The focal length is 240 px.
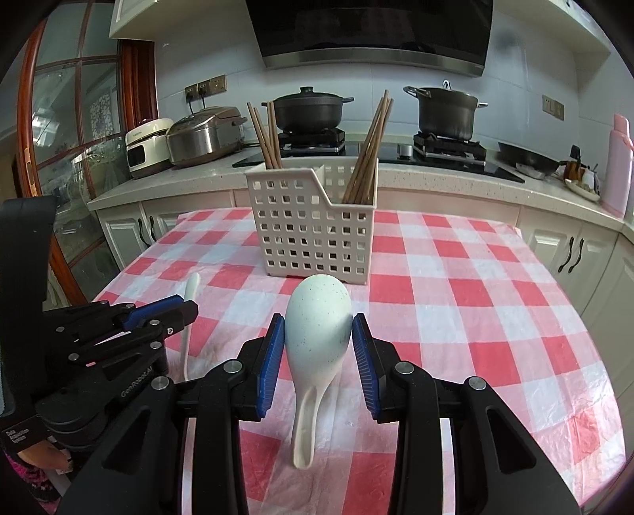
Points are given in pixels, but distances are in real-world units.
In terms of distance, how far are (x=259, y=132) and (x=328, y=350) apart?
29.4 cm

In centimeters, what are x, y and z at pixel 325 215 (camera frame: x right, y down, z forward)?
(0.8, -5.1, 26.6)

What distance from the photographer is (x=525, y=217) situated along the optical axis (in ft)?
1.484

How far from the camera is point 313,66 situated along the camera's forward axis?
80.5cm

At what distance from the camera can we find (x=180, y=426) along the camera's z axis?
0.058m

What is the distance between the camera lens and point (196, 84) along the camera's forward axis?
34.87 inches

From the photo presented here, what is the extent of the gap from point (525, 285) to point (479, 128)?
3.023ft

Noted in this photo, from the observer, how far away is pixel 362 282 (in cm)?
30.7

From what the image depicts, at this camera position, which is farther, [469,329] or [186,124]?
[186,124]

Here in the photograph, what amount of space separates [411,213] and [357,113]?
0.664 metres

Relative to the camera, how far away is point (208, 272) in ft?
1.165

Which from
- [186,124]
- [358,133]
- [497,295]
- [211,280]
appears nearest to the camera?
[497,295]

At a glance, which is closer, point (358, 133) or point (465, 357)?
point (465, 357)

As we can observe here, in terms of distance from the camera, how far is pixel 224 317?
0.896ft

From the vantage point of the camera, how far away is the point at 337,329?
0.114 meters

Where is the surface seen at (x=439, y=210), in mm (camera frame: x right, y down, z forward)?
(271, -116, 495)

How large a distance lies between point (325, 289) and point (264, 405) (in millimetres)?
64

